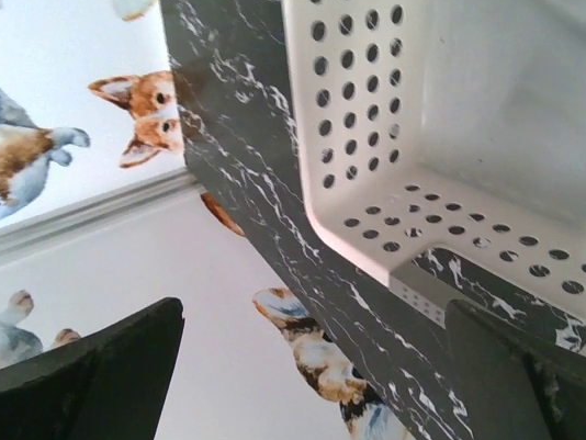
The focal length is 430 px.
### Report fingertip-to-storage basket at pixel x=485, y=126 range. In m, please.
0.140 metres

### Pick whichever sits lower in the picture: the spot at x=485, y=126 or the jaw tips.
the jaw tips

